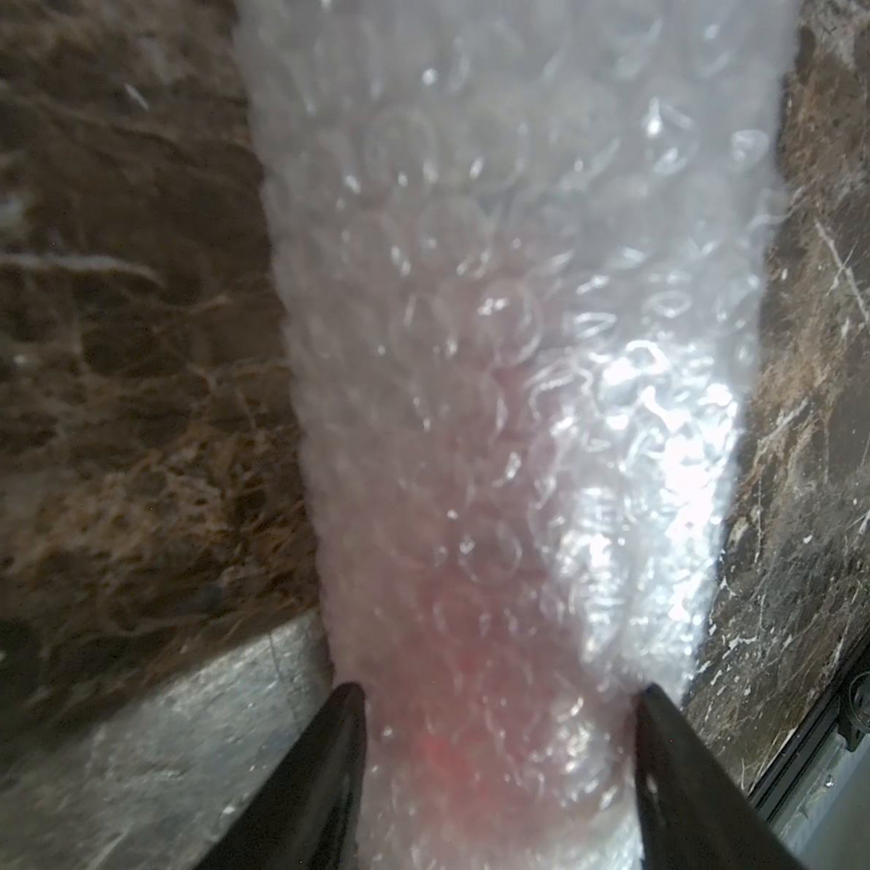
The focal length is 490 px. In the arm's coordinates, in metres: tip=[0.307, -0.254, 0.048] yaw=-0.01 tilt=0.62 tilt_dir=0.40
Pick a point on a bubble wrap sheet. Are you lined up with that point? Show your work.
Bubble wrap sheet: at (536, 134)
Going straight down, the gripper lands at: (494, 710)
Gap right in the picture ≈ -0.002 m
Gap up in the picture ≈ 0.092 m
Picture right, in the arm's axes = (cos(yaw), sin(yaw)) = (cos(-0.01), sin(-0.01)) = (1.000, -0.010)
Picture up, in the arm's axes = (-sin(yaw), cos(yaw)) = (0.010, 1.000)
Move = gap right × picture right + gap up × picture up = -0.002 × (1.000, -0.010) + 0.092 × (0.010, 1.000) = (-0.001, 0.092) m
Target = tip + move = (0.307, -0.254) + (-0.001, 0.092) = (0.306, -0.162) m
Length of the move = √((-0.001)² + 0.092²) = 0.092 m
Lined up (within 0.02 m)? 0.092 ≥ 0.02, so no
